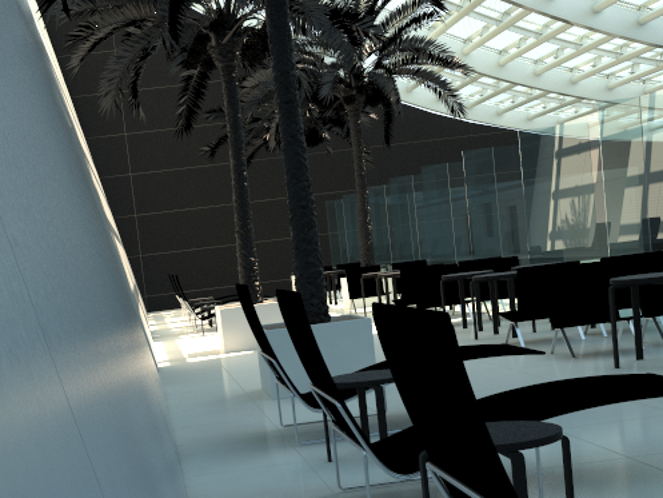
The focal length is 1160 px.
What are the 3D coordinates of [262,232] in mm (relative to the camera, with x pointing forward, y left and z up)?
(36058, 2147, 467)

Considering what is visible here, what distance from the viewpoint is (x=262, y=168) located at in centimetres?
3611

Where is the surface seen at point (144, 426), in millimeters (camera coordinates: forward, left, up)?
(4364, 712, -675)

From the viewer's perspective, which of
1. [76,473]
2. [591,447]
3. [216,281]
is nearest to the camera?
[76,473]

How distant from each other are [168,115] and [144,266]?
15.1 ft

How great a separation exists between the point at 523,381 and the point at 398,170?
2683cm

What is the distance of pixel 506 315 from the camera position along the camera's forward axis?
538 inches

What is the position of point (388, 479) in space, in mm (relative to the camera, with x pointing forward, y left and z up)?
(6539, -327, -1305)

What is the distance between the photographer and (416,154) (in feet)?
121

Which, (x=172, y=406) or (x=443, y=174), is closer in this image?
(x=172, y=406)

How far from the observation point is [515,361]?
38.7 feet

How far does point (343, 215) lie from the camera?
111 feet

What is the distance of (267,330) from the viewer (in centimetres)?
1074

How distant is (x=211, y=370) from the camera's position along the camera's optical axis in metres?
14.3

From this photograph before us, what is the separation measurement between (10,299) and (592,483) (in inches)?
192

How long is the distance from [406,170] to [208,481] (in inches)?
1189

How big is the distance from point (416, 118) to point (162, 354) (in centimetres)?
2056

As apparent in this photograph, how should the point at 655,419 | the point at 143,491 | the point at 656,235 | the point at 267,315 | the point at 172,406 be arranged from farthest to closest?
1. the point at 267,315
2. the point at 656,235
3. the point at 172,406
4. the point at 655,419
5. the point at 143,491

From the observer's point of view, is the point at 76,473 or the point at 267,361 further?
the point at 267,361

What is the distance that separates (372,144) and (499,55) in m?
7.03

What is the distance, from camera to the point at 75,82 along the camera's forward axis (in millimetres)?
35232

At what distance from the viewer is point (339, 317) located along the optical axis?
38.8ft

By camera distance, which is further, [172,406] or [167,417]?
[172,406]
